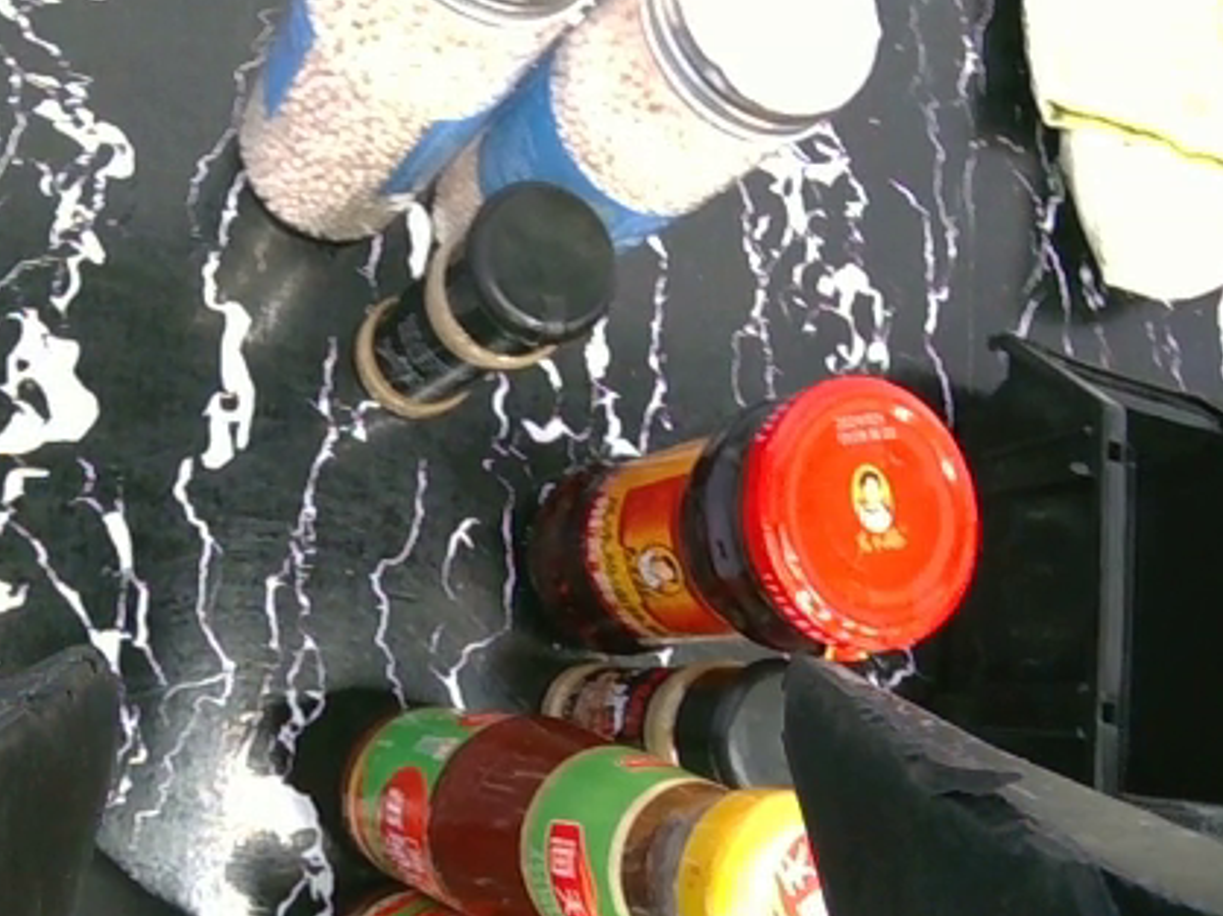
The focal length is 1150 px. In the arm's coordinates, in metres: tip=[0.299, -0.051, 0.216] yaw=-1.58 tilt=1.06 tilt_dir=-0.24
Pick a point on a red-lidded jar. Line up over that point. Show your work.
Red-lidded jar: at (814, 528)
Spot straight below the gripper: (195, 690)
Error right in the picture: about 0.117 m
Error up in the picture: about 0.037 m
Picture right, in the arm's axes = (cos(yaw), sin(yaw)) = (cos(-1.58), sin(-1.58)) = (-0.009, -1.000)
Picture up, in the arm's axes = (-sin(yaw), cos(yaw)) = (1.000, -0.009)
Move = error right * picture right + error up * picture up = 0.117 * (-0.009, -1.000) + 0.037 * (1.000, -0.009) = (0.036, -0.117) m
Goal = tip + move = (0.299, -0.051) + (0.036, -0.117) = (0.335, -0.168) m
Length of the move = sqrt(0.036^2 + (-0.117)^2) = 0.122 m
Lined up before moving (within 0.02 m)? 0.122 >= 0.02, so no
